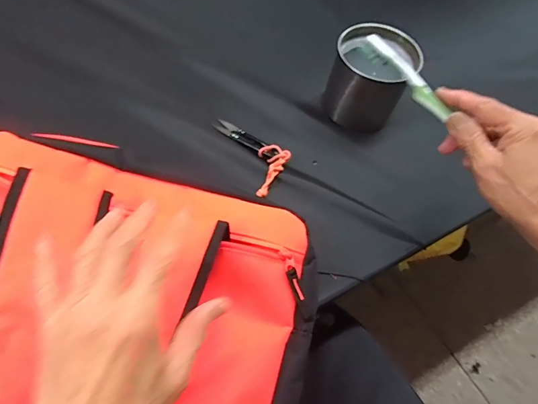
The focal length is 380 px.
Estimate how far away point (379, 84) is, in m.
0.453
